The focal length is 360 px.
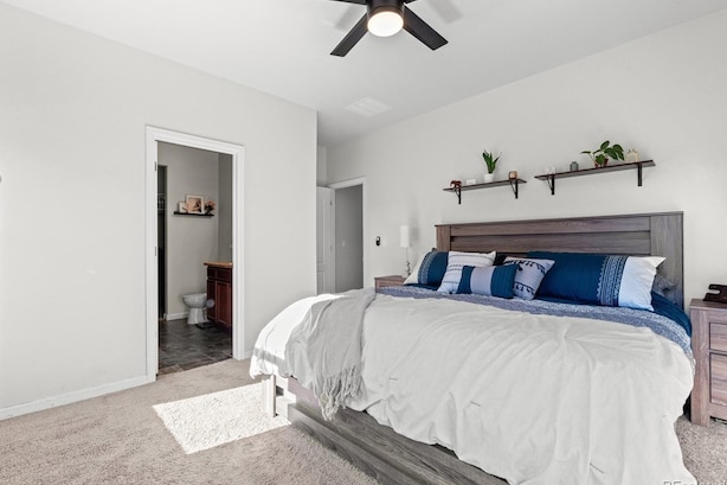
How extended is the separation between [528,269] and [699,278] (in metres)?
1.23

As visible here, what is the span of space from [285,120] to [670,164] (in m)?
3.53

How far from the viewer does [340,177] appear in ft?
18.4

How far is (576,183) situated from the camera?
329 cm

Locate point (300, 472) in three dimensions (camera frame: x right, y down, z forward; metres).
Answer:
(-0.31, 1.11, 1.76)

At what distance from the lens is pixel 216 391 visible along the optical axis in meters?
2.71

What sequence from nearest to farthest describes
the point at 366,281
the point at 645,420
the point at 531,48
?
the point at 645,420
the point at 531,48
the point at 366,281

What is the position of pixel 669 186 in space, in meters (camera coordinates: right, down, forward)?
(2.35, -0.43, 2.82)

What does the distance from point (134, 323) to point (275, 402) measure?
149 cm

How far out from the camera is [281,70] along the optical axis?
3.36m

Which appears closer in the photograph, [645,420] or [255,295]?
[645,420]

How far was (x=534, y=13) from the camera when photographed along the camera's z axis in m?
2.56

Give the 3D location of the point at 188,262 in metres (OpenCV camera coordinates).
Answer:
(-2.68, 0.31, 5.53)

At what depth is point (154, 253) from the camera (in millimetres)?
3046

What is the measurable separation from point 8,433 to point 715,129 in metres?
5.06

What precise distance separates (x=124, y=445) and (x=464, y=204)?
3588mm

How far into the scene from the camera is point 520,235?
11.6 ft

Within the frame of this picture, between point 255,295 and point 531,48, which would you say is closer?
point 531,48

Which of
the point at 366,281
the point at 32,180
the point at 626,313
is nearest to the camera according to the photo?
the point at 626,313

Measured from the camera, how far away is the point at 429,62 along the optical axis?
10.6 ft

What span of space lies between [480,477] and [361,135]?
4617 millimetres

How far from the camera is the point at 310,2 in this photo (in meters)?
2.43

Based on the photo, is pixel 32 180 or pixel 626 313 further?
pixel 32 180
